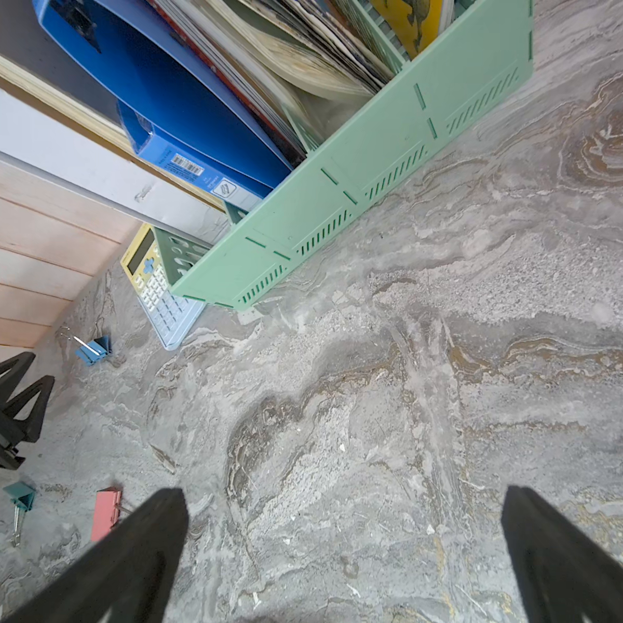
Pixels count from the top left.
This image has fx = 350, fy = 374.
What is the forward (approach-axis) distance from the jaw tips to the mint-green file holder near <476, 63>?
About 218 millimeters along the axis.
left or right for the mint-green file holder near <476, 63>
The answer is right.
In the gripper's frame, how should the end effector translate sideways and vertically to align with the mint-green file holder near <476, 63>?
The gripper should go 86 millimeters to the right and 120 millimeters up.
